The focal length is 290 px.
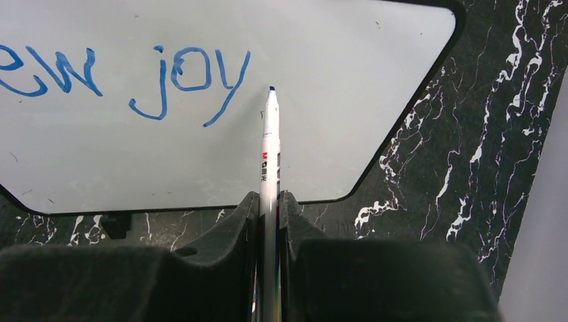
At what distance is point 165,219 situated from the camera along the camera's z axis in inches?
11.63

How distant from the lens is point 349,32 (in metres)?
0.152

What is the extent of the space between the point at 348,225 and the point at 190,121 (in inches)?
9.21

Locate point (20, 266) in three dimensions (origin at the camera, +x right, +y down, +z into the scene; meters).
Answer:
(-0.029, 0.011, 0.032)

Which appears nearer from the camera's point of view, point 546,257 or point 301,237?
point 301,237

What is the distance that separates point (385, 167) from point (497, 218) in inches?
7.66

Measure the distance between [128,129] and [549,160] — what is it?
1.833 feet

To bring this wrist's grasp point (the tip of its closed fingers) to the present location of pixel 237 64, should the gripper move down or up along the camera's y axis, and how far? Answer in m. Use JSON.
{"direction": "up", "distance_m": 0.072}

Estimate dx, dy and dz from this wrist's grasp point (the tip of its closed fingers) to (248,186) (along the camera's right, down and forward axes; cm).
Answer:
(-2.4, 0.3, 11.3)

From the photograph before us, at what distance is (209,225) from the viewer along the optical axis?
0.307 m

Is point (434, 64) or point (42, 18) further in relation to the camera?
point (434, 64)

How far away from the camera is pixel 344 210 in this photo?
1.136ft

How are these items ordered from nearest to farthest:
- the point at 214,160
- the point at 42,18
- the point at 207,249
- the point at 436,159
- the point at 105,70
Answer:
the point at 207,249 → the point at 42,18 → the point at 105,70 → the point at 214,160 → the point at 436,159

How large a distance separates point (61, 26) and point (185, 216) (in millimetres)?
207

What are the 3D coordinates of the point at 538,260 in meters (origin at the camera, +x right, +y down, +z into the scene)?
(0.366, 0.139, 0.413)

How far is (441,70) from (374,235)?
237 mm

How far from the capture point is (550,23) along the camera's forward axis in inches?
17.36

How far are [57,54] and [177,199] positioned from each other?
14.9cm

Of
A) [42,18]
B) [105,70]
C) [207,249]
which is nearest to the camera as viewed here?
[207,249]

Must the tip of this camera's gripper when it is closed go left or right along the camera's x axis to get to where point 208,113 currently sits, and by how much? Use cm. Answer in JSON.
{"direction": "left", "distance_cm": 4.0}

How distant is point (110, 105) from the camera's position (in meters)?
0.168

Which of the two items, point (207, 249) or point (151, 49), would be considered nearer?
point (207, 249)

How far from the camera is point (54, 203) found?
238 mm

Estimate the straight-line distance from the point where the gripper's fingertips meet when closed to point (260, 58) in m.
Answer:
0.075

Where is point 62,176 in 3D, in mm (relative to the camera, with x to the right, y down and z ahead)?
(-165, 9, 213)

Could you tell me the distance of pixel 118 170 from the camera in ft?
0.712

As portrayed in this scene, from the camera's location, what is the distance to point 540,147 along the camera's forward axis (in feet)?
1.411
